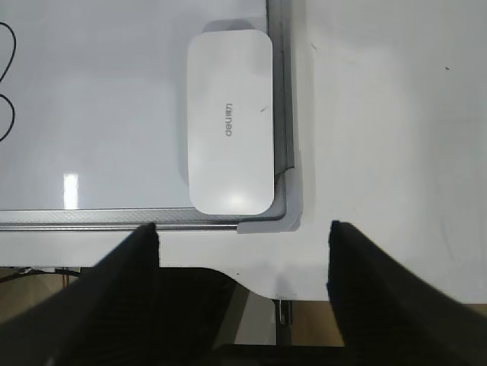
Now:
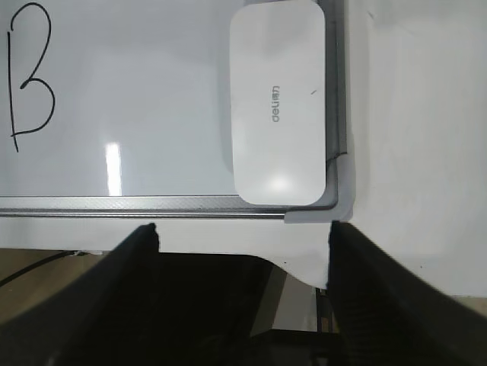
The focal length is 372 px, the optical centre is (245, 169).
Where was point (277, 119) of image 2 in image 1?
[230, 133]
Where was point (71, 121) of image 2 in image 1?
[30, 135]
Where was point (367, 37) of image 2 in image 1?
[311, 66]
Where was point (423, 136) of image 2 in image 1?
[360, 154]
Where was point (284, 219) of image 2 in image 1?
[236, 229]
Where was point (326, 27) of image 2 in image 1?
[275, 56]
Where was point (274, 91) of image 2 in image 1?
[227, 108]
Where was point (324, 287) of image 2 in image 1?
[276, 296]
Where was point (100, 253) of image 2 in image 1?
[52, 270]
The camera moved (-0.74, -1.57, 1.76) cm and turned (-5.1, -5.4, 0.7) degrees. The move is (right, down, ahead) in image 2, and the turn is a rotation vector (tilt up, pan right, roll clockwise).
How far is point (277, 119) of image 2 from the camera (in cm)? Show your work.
In image 1: (230, 133)
Lens distortion: small
Without the rotation = (230, 133) rotated by (5.1, 5.4, -0.7) degrees = (264, 99)
Disparity in y = 99 - 119 = -20 px
Pixels from centre = 99 - 169 = -70 px
Depth = (focal length × move down - pixels from centre × move ahead) / disparity = (372 × (-1.57) - (-70) × 1.76) / (-20) = (-584.04 - (-123.2)) / (-20) = -460.84 / (-20) = 23.0 cm
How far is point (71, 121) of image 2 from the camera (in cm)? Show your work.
In image 1: (30, 135)
Lens distortion: small
Without the rotation = (30, 135) rotated by (5.1, 5.4, -0.7) degrees = (72, 106)
Disparity in y = 106 - 121 = -15 px
Pixels from centre = 106 - 169 = -63 px
Depth = (focal length × move down - pixels from centre × move ahead) / disparity = (372 × (-1.57) - (-63) × 1.76) / (-15) = (-584.04 - (-110.88)) / (-15) = -473.16 / (-15) = 31.5 cm
